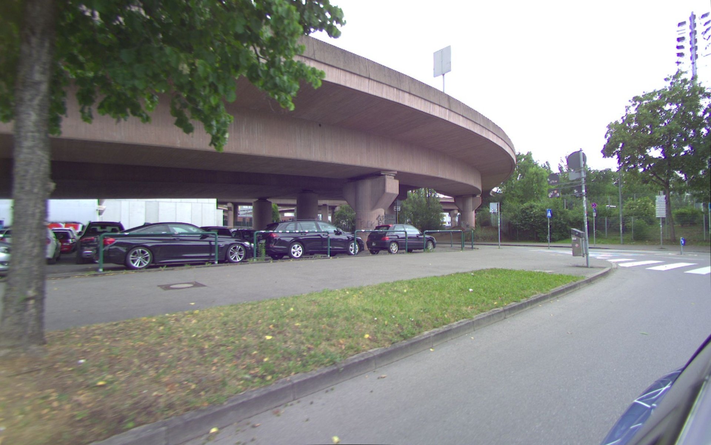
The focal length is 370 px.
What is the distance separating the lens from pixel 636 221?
34532mm

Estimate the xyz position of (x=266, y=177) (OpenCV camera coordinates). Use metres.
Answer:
(-6.84, -3.14, 29.73)

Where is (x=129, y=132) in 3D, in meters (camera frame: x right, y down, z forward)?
(-8.11, -3.03, 13.49)

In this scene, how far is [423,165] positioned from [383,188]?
510 cm

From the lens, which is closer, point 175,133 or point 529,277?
point 529,277

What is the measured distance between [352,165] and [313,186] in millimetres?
12732

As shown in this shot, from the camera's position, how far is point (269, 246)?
1309 cm

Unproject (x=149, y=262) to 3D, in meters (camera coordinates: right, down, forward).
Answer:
(-5.78, 1.23, 10.58)

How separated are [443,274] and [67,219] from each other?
1828 inches

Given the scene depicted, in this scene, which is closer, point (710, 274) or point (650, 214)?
point (710, 274)

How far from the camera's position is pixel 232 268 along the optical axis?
10016mm

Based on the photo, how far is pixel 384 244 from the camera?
54.2 ft

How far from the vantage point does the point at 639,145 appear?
93.9 feet

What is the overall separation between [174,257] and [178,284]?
3900 mm

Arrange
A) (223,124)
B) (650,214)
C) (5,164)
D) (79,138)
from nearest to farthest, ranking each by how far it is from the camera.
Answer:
(223,124)
(79,138)
(5,164)
(650,214)

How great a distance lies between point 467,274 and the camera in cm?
882

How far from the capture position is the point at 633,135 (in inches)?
1212

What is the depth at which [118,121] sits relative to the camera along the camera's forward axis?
4848 millimetres

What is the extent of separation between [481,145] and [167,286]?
27248mm

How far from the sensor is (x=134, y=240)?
34.3 feet

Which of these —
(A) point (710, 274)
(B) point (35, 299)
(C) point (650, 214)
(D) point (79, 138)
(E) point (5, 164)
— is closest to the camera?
(B) point (35, 299)

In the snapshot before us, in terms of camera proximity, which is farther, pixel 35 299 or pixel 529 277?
pixel 529 277

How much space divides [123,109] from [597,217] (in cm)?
4453
